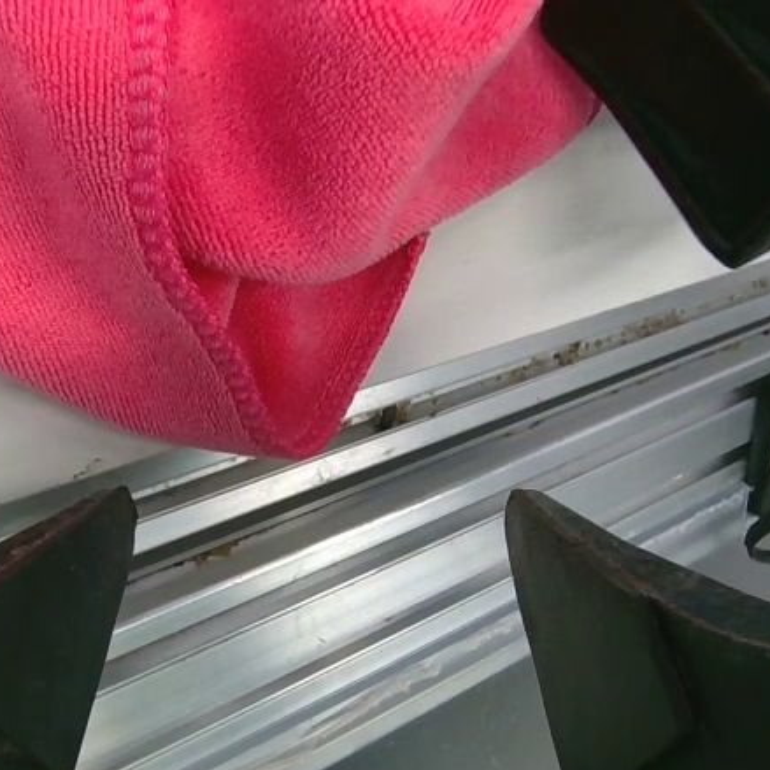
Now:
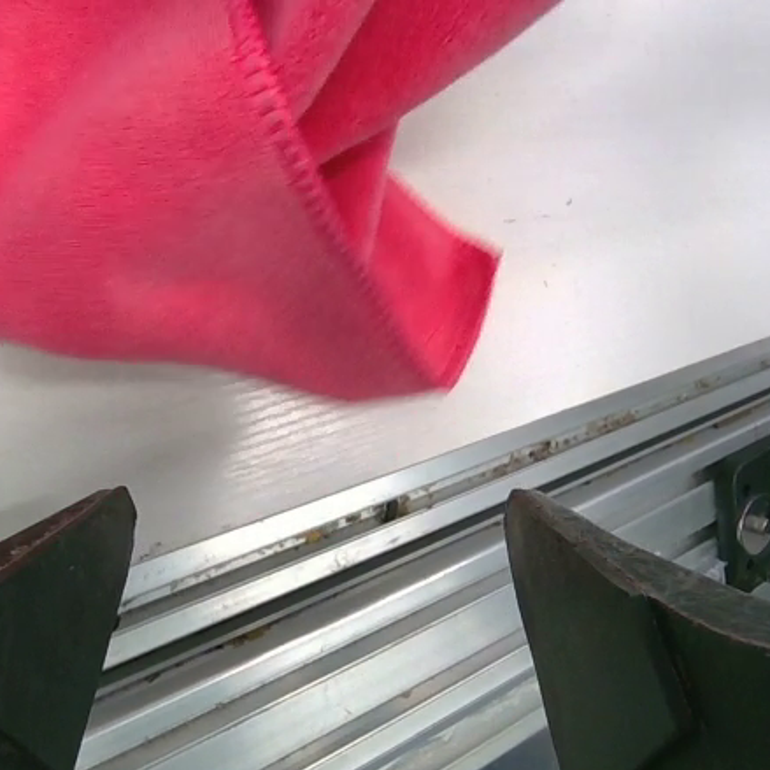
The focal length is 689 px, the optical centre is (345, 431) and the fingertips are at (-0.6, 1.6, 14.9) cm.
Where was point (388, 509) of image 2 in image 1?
[385, 414]
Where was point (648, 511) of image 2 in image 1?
[681, 428]
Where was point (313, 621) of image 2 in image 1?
[286, 544]
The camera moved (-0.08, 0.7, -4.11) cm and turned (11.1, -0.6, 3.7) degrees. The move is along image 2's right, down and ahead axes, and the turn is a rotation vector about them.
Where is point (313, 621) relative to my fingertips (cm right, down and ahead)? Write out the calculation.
Same point in image 1: (286, 544)
Lens distortion: small
With the camera's turn undone = (286, 544) rotated by (-11.1, 0.6, -3.7) degrees = (303, 691)
Shift in y = 691 - 621 = 70 px
Pixels from centre = 691 - 431 = 260 px
Depth = (focal length * move down - pixels from centre * move ahead) / shift = (689 * 0.7 - 260 * (-4.11)) / 70 = (482.3 - (-1068.6)) / 70 = 1550.9 / 70 = 22.2 cm
Right of the camera = (x - centre x) * depth / focal length = (313 - 345) * 22.2 / 689 = -1.0 cm
Down from the camera = (y - centre y) * depth / focal length = (621 - 431) * 22.2 / 689 = 6.1 cm
From the fingertips = (right, down, depth) - fingertips = (-1.0, 6.1, 22.2) - (-0.6, 1.6, 14.9) = (-0.4, 4.5, 7.3) cm
Would closing now pinch that exact spot? no
